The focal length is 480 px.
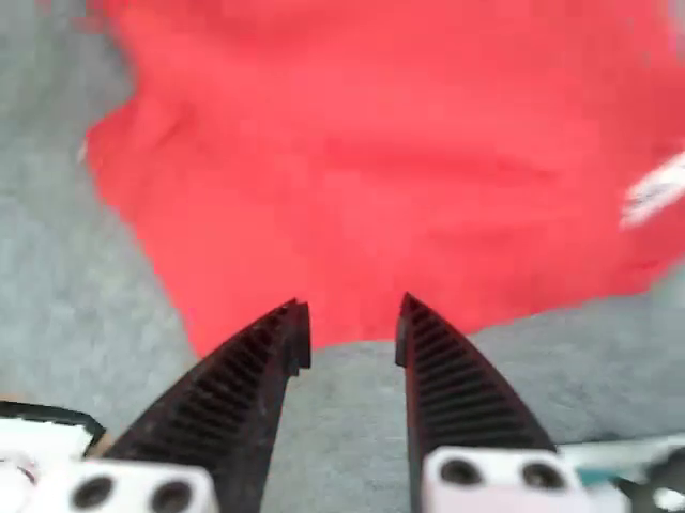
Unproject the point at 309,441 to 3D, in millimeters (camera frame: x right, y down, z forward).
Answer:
(-21, 93, 244)

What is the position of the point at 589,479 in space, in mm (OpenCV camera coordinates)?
(109, 102, 222)

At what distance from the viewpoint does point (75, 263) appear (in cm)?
20.0

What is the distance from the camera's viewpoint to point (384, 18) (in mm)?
155

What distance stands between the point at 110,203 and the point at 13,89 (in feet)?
0.163

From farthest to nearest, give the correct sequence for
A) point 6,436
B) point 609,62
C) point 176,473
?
point 6,436 → point 609,62 → point 176,473

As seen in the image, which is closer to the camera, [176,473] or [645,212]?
[176,473]

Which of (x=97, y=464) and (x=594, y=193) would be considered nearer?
(x=97, y=464)

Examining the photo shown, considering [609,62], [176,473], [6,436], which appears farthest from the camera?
[6,436]

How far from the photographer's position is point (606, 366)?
0.711 ft

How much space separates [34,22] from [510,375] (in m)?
0.230

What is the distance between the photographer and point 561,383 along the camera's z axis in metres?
0.222

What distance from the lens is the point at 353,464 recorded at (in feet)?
0.822

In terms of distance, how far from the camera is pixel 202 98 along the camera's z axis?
169 millimetres

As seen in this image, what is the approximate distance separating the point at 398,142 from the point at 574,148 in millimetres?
62

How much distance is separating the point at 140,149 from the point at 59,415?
0.146m

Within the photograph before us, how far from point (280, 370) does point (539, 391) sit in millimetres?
155

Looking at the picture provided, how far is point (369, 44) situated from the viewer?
0.159m

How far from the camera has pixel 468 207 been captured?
18.3cm

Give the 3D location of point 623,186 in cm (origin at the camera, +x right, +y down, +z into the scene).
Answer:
(10.0, -2.6, 17.8)

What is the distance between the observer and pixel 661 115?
6.56 inches

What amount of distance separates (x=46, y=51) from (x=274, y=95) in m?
0.078
